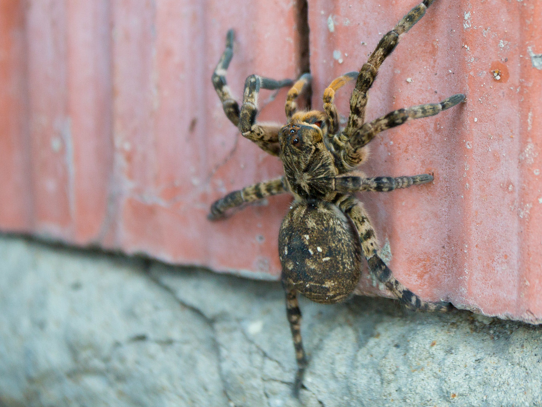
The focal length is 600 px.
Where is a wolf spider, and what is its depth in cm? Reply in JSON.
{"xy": [326, 182], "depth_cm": 12.0}
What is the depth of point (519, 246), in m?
0.101
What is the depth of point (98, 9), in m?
0.158
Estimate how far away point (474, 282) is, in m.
0.105
